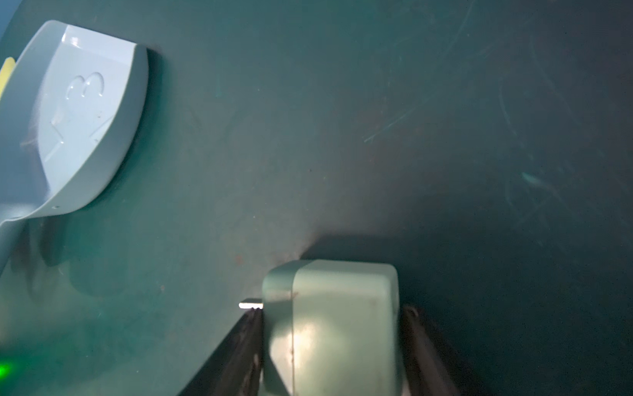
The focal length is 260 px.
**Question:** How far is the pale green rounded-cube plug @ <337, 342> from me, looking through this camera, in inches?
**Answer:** I'd estimate 3.3 inches.

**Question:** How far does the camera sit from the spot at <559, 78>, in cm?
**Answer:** Estimated at 8.4 centimetres.

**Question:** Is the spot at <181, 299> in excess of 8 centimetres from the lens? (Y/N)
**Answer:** Y

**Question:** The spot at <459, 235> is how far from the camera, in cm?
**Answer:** 9.3 centimetres.

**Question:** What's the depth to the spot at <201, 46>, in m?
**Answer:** Estimated at 0.154 metres.

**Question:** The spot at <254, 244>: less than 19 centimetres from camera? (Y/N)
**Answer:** Y

